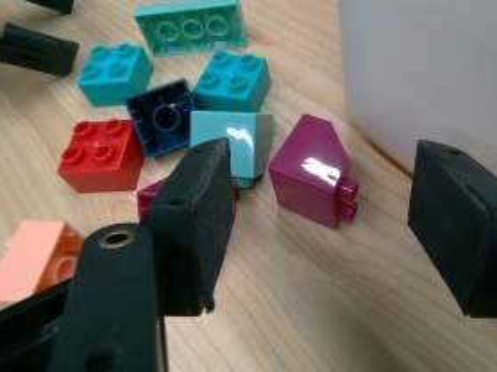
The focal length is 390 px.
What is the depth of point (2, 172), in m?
0.214
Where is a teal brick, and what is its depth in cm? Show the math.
Pixel: (113, 74)
Opposite edges: (79, 78), (152, 72)
Size in pixels = sqrt((152 - 79)**2 + (78 - 72)**2) = 73 px
True size ~ 4.1 cm
Depth = focal length * true size / size in pixels = 390 * 4.1 / 73 = 21.9 cm
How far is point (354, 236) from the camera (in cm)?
16.5
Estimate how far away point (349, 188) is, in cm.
14.8
